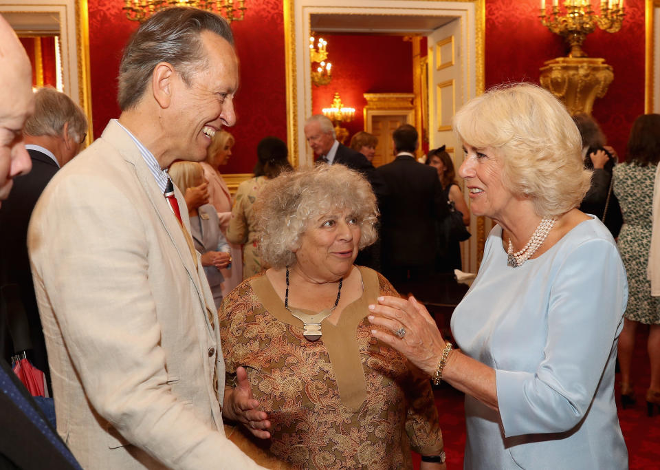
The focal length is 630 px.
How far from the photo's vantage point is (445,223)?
543cm

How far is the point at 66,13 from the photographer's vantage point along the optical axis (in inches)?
252

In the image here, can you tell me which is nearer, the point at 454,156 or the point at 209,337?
the point at 209,337

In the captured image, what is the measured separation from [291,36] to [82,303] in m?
6.20

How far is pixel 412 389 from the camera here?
80.8 inches

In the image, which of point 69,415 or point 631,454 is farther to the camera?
point 631,454

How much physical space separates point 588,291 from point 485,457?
59 centimetres

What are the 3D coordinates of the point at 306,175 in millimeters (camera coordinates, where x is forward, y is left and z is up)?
(2387, 88, 225)

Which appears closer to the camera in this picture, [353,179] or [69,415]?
[69,415]

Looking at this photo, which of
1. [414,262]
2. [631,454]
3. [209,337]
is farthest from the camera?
[414,262]

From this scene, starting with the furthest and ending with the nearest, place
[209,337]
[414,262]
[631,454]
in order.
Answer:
1. [414,262]
2. [631,454]
3. [209,337]

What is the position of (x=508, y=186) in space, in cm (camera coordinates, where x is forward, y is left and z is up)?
(169, -48, 13)

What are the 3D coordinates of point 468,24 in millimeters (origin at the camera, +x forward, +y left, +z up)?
(7188, -1590, 2415)

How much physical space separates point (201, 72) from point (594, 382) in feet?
3.78

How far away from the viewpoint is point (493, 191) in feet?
5.67

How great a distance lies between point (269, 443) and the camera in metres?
1.96

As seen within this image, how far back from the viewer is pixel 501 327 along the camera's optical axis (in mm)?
1657

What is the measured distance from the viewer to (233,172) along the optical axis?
23.0 ft

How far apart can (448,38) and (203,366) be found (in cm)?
684

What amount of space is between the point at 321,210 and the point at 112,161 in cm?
114

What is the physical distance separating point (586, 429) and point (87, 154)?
1.36 meters

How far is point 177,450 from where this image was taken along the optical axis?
3.46ft

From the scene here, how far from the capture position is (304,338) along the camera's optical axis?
6.69ft
